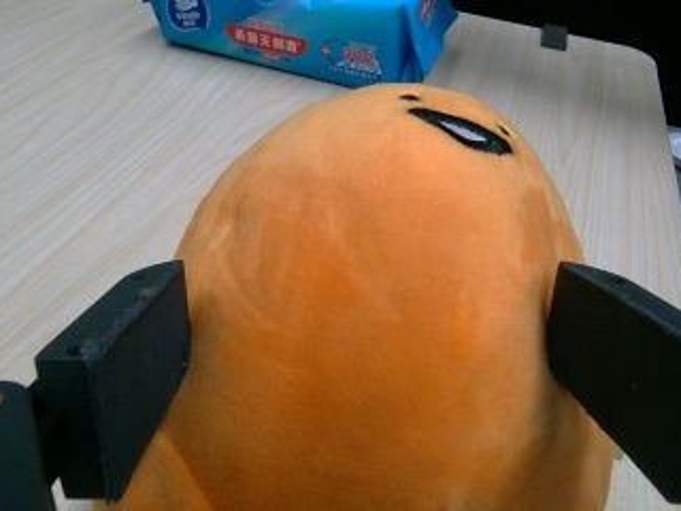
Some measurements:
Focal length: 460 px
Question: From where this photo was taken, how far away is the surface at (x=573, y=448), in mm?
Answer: about 91 millimeters

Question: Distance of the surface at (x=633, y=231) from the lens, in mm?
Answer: about 254 millimeters

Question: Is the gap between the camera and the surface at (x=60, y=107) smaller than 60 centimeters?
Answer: yes

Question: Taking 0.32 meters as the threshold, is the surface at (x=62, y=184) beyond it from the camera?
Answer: no

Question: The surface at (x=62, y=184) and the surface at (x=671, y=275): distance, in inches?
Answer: about 12.6 inches

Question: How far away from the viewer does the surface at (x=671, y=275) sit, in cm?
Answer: about 23.4 centimeters

